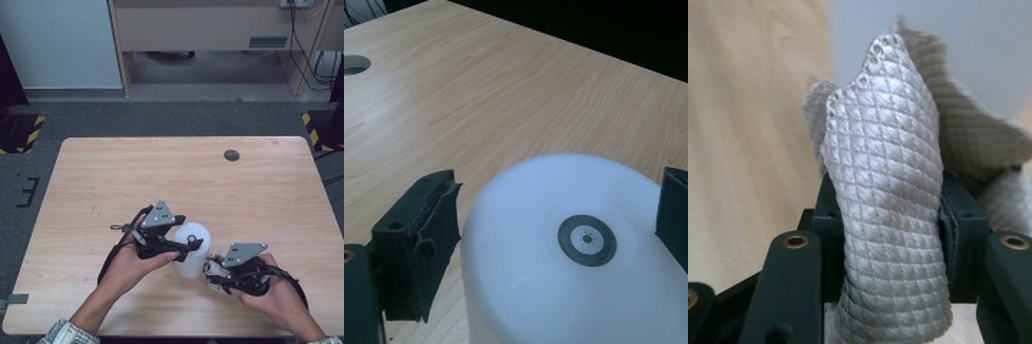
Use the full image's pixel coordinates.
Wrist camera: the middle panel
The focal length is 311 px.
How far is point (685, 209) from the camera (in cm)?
8.3
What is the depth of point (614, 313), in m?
0.078
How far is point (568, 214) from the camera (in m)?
0.096
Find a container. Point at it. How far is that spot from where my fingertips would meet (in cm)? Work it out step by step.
Where the fingertips would meet: pixel (553, 189), depth: about 11.2 cm
Container: pixel (587, 258), depth: about 8.8 cm
Forward = object depth - fingertip depth = 8.8 - 11.2 = -2.4 cm
Right of the fingertips: about 0.7 cm
Down from the fingertips: about 1.8 cm
Distance = sqrt(forward^2 + right^2 + down^2) = sqrt((-2.4)^2 + 0.7^2 + 1.8^2) = 3.1 cm
